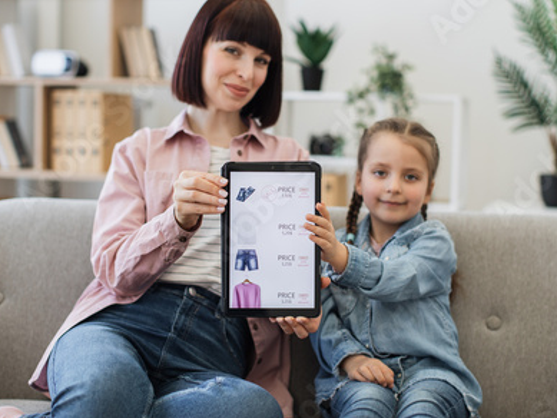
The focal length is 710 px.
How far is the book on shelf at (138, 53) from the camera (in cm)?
359.8
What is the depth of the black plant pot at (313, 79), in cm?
341.4
